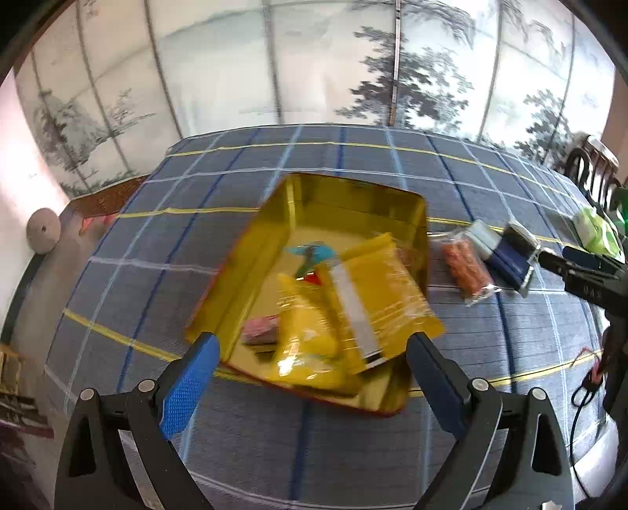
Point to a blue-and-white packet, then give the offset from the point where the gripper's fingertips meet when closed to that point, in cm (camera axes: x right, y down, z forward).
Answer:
[510, 259], offset (25.3, -4.4, 10.2)

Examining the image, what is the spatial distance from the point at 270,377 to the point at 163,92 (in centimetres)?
122.7

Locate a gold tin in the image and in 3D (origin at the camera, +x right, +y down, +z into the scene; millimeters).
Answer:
(275, 251), at (-44, -17, 278)

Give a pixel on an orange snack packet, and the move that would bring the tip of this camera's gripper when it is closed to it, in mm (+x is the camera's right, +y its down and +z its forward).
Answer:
(465, 267), offset (169, -34, 99)

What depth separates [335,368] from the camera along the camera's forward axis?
161mm

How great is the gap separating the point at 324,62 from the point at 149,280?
957 millimetres

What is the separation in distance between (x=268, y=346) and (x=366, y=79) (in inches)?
39.31

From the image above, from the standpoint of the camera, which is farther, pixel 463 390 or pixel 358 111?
pixel 358 111

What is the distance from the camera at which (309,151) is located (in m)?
0.426

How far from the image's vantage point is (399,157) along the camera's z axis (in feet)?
1.330

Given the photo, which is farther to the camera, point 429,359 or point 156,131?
point 156,131

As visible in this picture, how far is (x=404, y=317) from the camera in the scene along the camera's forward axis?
0.520 feet

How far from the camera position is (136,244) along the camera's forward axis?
30.7 centimetres

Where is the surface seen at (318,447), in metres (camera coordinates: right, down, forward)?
(0.005, 0.145, 0.155)

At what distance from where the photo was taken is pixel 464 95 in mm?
701

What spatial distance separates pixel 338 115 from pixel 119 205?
158.5 centimetres

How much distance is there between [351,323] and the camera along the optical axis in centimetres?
16.9

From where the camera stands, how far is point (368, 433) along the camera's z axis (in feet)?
0.523

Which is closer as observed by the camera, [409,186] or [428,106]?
[409,186]

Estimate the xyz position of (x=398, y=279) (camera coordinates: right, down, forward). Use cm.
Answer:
(6.4, 1.0, 17.3)
